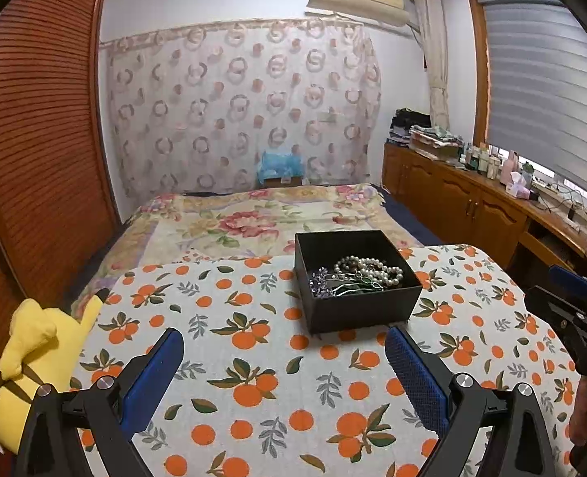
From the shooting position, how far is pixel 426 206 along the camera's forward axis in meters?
1.72

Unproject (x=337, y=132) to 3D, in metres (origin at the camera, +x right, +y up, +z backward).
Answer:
(0.385, 0.921, -2.018)

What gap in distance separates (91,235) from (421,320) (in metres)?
1.19

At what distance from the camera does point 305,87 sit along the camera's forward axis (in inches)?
71.32

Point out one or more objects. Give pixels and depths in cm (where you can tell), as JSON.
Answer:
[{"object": "pearl necklace", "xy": [371, 268]}, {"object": "black open box", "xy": [361, 307], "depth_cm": 24.9}, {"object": "flowered bed", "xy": [269, 221], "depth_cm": 115.6}, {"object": "yellow plush toy", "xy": [28, 360]}, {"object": "orange-print cloth", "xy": [253, 389], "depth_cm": 20.3}]

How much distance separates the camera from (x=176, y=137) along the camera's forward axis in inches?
70.36

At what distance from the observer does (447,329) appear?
0.26 meters

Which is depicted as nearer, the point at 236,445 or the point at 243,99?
the point at 236,445

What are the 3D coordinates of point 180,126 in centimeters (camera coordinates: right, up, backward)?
(-90.2, 92.5, -175.5)

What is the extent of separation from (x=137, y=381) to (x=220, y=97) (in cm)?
210.6

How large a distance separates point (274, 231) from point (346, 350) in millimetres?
841

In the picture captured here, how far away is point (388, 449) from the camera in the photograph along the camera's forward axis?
145 mm

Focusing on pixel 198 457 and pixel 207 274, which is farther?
pixel 207 274

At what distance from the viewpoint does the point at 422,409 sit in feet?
0.21

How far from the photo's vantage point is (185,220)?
1169mm

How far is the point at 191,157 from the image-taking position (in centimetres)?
190.0

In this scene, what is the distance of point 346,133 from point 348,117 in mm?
147
